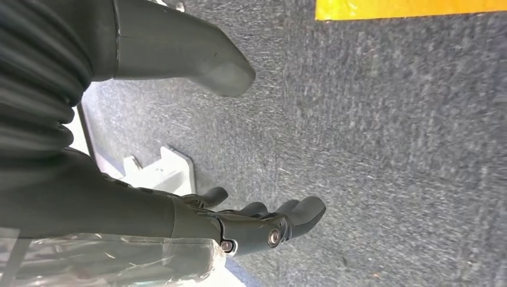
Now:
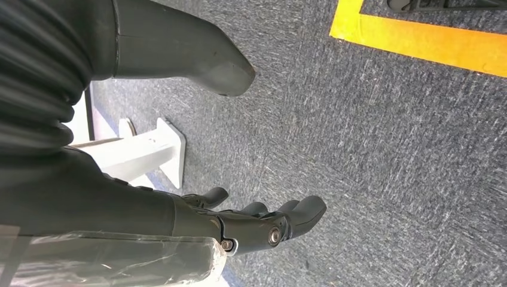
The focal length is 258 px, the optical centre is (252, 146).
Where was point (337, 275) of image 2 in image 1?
[379, 265]
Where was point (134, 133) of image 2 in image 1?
[140, 168]
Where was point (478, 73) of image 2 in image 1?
[479, 14]
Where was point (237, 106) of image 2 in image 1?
[237, 114]
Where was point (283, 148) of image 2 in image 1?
[293, 145]
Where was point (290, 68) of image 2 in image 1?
[284, 62]
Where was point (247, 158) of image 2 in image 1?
[258, 164]
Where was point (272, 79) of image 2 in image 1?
[267, 79]
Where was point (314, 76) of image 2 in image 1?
[309, 64]
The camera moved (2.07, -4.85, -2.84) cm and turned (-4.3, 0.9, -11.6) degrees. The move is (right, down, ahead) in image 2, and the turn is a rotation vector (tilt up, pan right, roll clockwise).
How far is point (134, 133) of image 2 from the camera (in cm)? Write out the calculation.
In image 1: (140, 168)
Lens distortion: small
Without the rotation = (140, 168) rotated by (4.3, -0.9, 11.6) degrees = (135, 125)
Disparity in y = 125 - 133 = -8 px, too small to triangulate
Depth by eye ≈ 191.8 cm
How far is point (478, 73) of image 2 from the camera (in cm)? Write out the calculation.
In image 1: (479, 14)
Lens distortion: small
Without the rotation = (479, 14) rotated by (4.3, -0.9, 11.6) degrees = (504, 41)
Disparity in y = 41 - 73 = -32 px
Pixels from centre = 41 - 146 = -105 px
Depth = (focal length * move down - pixels from centre * move ahead) / disparity = (258 * (-4.85) - (-105) * (-2.84)) / (-32) = (-1251.3 - 298.2) / (-32) = -1549.5 / (-32) = 48.4 cm
